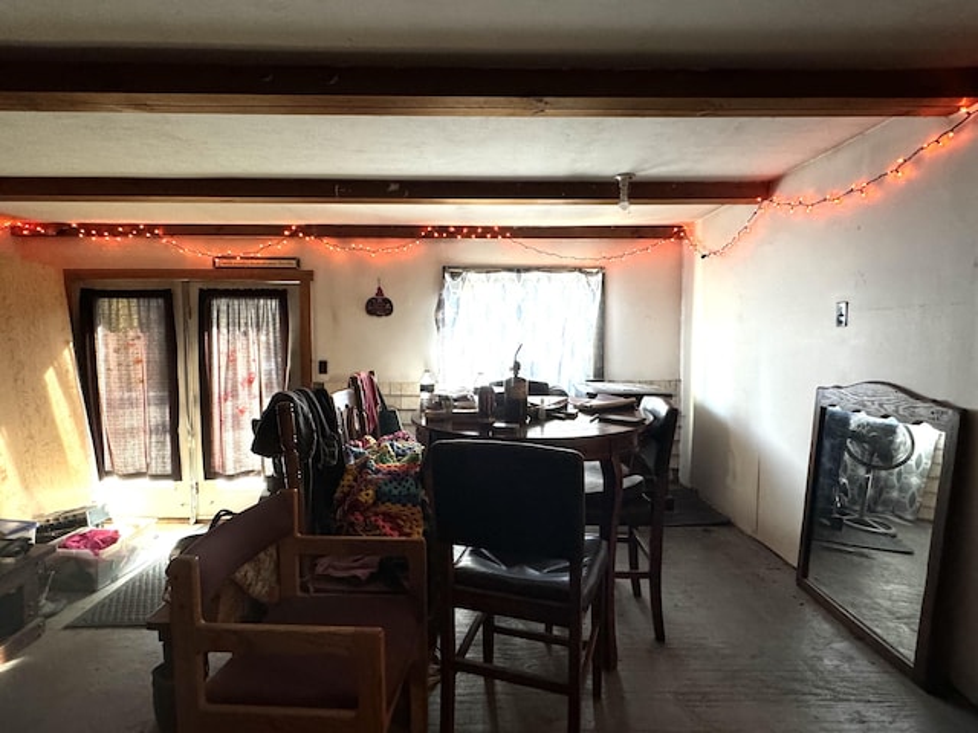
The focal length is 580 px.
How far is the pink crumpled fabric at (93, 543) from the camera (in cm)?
332.6
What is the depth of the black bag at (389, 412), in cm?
404.7
